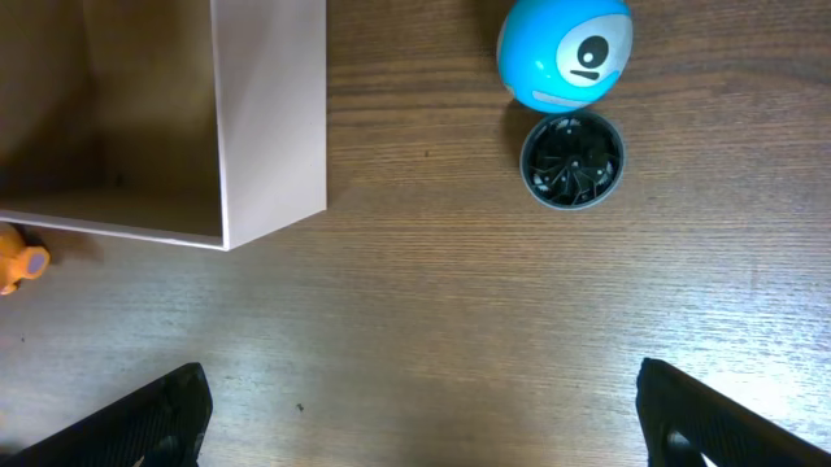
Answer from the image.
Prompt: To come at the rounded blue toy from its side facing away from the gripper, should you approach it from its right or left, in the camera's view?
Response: Right.

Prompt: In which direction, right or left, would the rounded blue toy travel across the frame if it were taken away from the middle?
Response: Right.

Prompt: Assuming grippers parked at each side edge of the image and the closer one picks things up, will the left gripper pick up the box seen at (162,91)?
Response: Yes.

